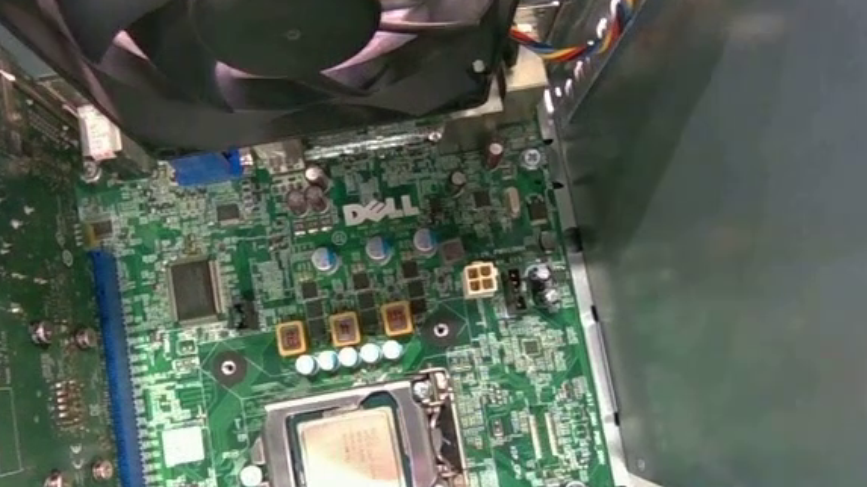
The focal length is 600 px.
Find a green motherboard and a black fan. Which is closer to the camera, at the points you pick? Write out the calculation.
Green motherboard: at (342, 381), depth ~ 20.9 cm
Black fan: at (205, 46), depth ~ 12.0 cm
Compare the depths: 12.0 < 20.9
Closer to the camera: black fan
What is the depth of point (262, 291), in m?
0.21
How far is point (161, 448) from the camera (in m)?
0.21
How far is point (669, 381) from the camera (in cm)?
17.2
